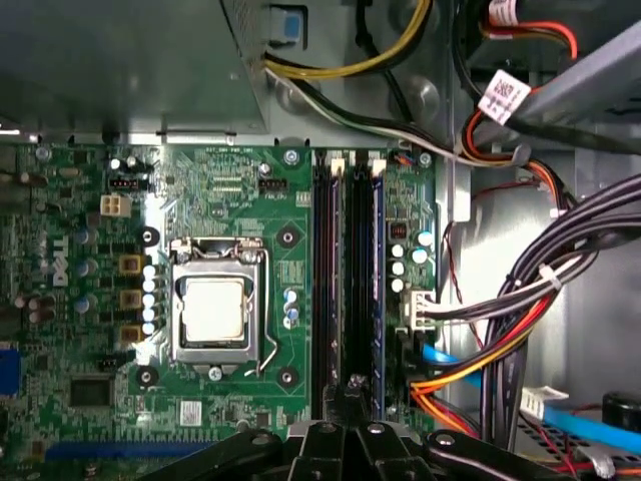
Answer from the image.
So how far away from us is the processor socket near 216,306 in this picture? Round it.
I'd say 0.21 metres.
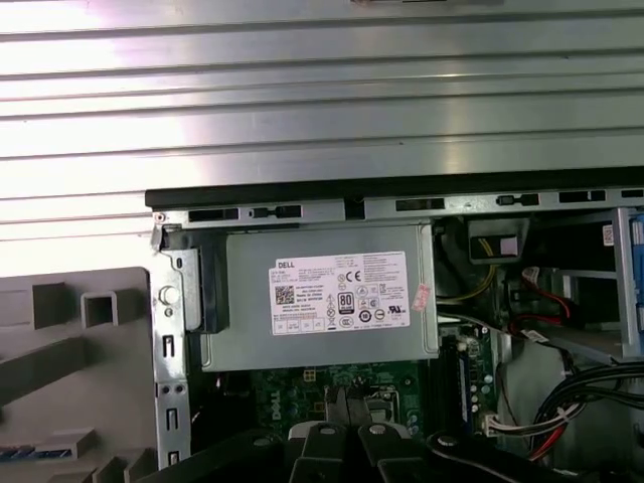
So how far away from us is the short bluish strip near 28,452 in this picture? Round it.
I'd say 0.35 metres.
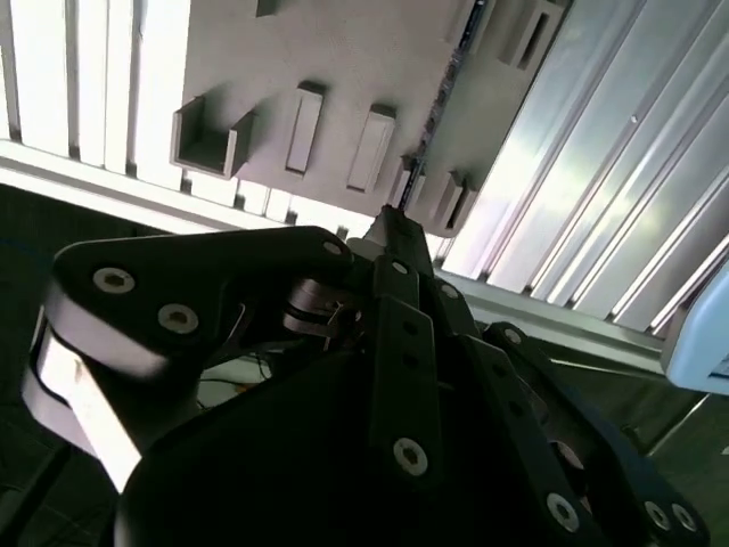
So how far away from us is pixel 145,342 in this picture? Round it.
I'd say 0.07 metres.
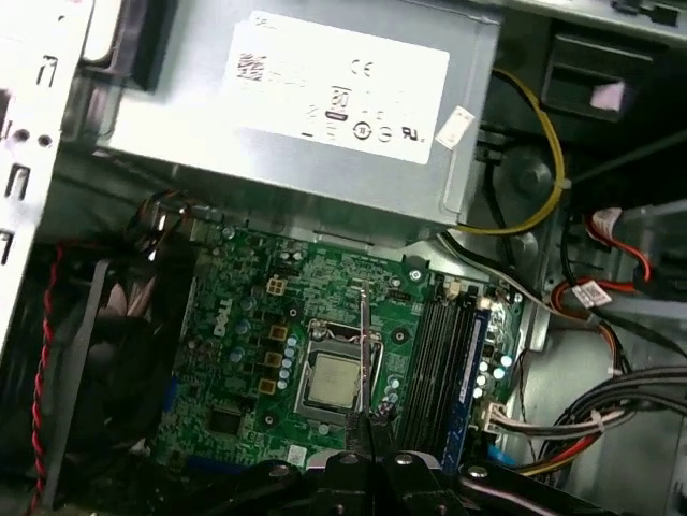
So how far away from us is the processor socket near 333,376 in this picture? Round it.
I'd say 0.29 metres.
